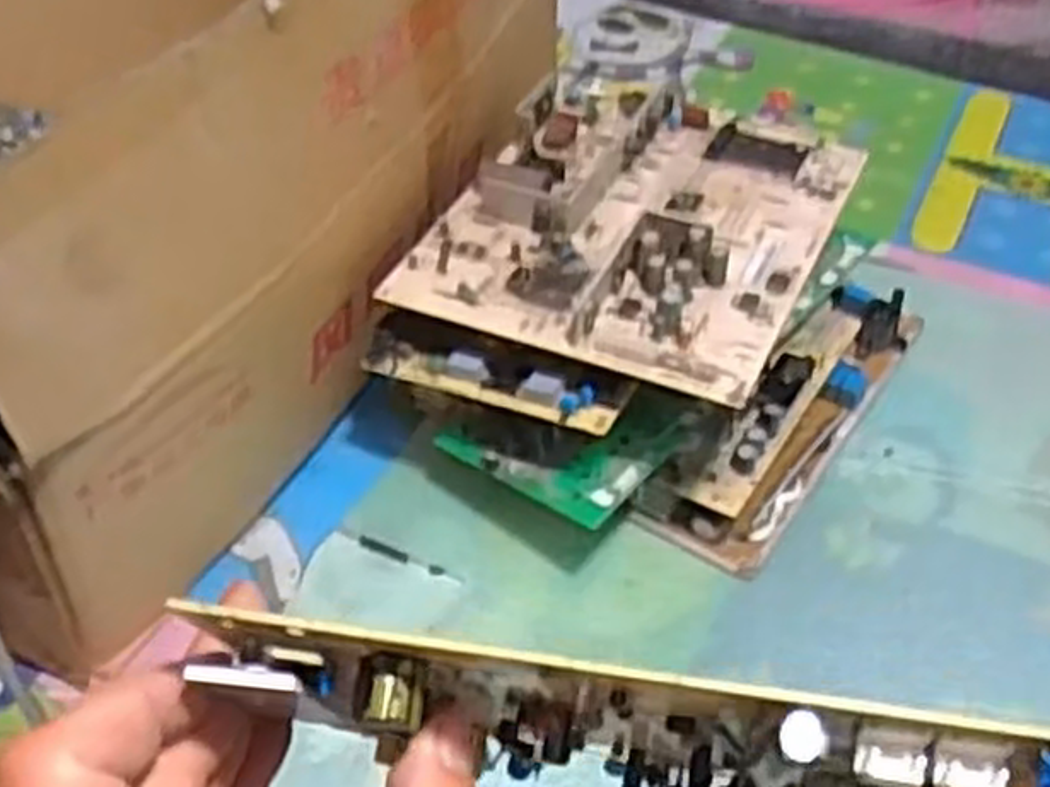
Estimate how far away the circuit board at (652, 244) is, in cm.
68.4
